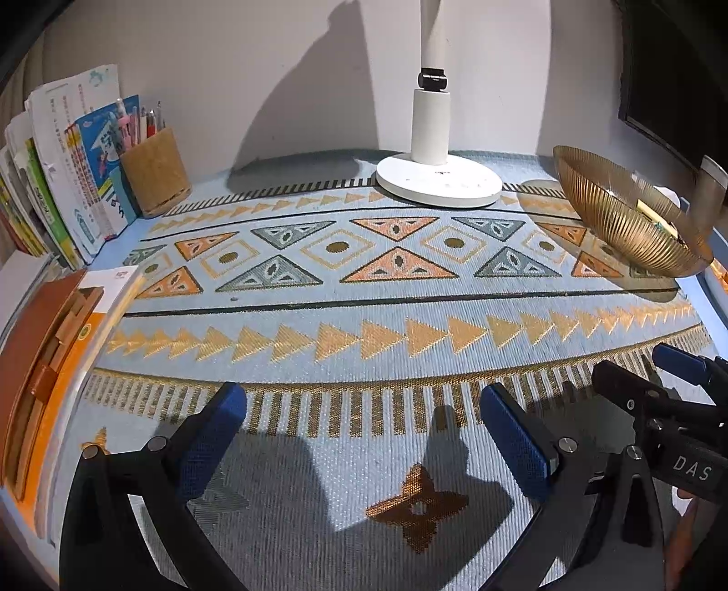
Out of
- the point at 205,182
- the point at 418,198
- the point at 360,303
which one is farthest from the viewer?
the point at 205,182

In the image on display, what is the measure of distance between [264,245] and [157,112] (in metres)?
0.315

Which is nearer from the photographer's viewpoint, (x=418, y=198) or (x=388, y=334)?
(x=388, y=334)

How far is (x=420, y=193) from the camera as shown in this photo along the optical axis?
266mm

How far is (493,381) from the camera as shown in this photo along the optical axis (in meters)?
0.139

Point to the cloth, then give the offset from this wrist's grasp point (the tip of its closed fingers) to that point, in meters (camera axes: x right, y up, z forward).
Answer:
(364, 313), offset (0.002, 0.028, 0.048)

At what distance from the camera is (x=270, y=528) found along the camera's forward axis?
91 mm

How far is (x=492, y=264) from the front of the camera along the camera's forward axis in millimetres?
208

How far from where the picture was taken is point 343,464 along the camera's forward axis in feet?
0.376

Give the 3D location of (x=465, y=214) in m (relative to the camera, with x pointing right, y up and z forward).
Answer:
(0.108, 0.091, 0.264)

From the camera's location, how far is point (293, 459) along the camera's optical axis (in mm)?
116

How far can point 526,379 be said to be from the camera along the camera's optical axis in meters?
0.137

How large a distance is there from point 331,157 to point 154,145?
27.2cm

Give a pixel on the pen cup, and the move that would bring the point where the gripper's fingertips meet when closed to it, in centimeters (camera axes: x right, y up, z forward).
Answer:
(155, 175), offset (-30.0, 22.2, 16.5)

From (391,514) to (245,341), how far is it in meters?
0.131

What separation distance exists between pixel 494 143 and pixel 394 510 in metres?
0.481

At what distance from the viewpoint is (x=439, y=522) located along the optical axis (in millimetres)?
92

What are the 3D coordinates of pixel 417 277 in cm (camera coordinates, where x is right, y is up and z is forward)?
(4.1, 1.9, 20.0)

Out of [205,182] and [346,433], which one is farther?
[205,182]
